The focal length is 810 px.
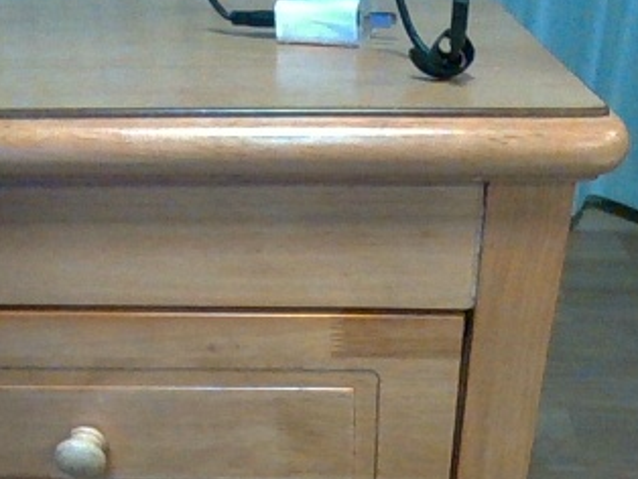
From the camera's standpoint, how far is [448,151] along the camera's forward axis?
1.078 ft

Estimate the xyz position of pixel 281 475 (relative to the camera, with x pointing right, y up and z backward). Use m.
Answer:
(-0.020, -0.125, -0.415)

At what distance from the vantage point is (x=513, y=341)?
37.6cm

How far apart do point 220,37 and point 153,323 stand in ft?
0.599

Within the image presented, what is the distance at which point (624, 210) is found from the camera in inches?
59.56

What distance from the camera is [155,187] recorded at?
1.144 ft

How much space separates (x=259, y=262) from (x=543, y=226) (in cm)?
12.4

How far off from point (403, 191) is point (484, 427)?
132mm

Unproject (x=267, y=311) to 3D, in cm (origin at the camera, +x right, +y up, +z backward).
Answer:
(-2.4, -3.4, -37.7)

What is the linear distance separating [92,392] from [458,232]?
19.5cm

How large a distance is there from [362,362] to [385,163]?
10.3 cm

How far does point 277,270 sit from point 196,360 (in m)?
0.064

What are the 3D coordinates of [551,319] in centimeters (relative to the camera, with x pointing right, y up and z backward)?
(10.7, -3.7, -37.1)

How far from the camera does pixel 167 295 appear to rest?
0.373 meters

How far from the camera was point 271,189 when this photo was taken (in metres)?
0.348

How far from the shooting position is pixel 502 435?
0.399 meters

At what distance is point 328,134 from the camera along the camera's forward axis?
32.9cm

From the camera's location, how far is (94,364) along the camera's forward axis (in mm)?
389
